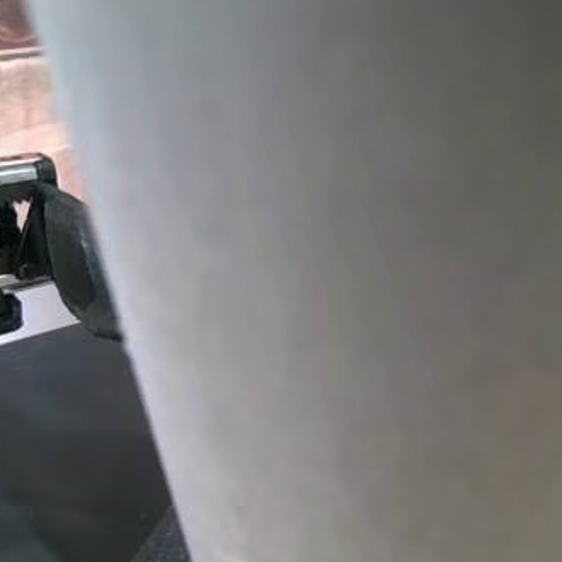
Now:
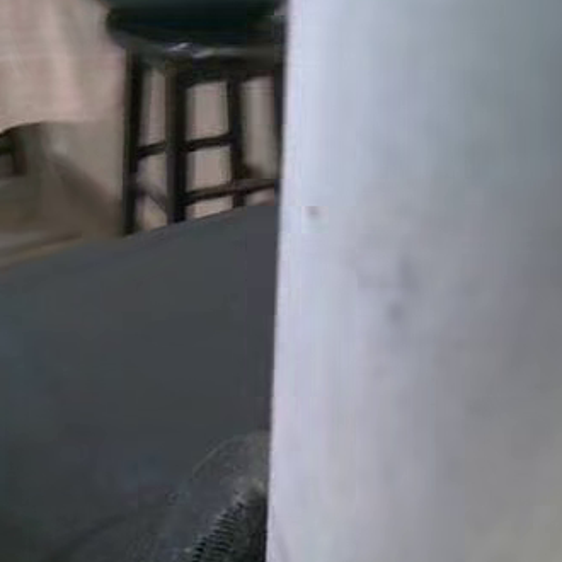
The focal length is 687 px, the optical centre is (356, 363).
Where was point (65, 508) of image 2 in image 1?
hidden
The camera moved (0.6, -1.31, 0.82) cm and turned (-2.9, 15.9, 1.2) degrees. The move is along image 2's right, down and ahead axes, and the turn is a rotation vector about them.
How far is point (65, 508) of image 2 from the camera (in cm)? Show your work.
In image 1: hidden, so can't triangulate
Estimated depth: about 22.7 cm
